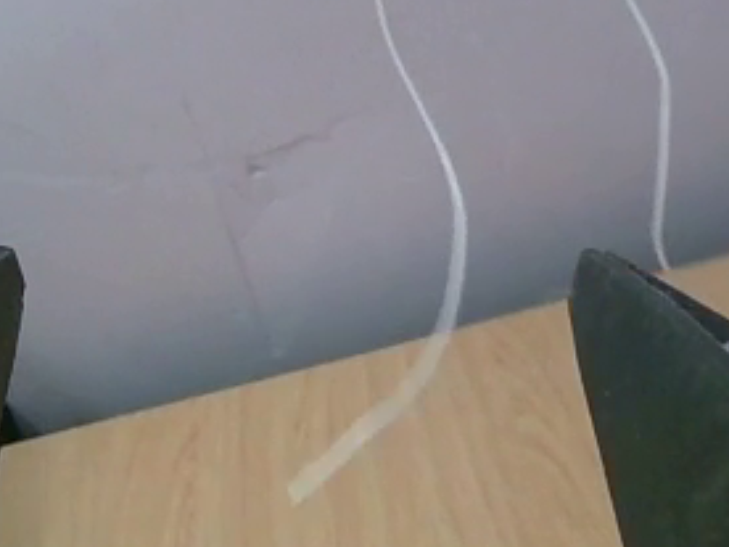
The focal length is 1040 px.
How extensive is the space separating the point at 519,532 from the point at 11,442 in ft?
1.327

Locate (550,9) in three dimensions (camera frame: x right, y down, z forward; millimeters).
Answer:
(120, -170, 657)

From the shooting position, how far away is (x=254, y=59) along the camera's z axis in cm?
65.1

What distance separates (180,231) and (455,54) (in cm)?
22.3

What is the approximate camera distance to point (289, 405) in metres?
0.698

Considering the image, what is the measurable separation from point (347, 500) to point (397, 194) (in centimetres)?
21.3

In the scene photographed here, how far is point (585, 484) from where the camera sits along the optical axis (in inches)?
23.20

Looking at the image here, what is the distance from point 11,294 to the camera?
146 millimetres

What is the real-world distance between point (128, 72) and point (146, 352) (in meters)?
0.222

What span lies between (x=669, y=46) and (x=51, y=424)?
1.719ft

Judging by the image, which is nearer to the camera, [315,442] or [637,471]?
[637,471]

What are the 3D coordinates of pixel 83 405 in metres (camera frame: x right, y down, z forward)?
(-0.211, 0.098, 0.787)

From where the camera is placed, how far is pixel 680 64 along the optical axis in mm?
690

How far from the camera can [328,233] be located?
73.0 centimetres

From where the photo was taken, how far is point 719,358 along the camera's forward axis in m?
0.103

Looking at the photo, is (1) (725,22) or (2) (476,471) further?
(1) (725,22)

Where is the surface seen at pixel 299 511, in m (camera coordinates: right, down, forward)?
(-0.038, 0.137, 0.625)

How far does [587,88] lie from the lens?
0.692 meters

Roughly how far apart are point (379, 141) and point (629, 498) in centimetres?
57.7

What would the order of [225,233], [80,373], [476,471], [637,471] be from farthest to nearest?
1. [80,373]
2. [225,233]
3. [476,471]
4. [637,471]

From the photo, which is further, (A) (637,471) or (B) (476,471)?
(B) (476,471)

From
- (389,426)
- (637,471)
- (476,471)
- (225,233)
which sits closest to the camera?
(637,471)

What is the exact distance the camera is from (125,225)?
708 mm
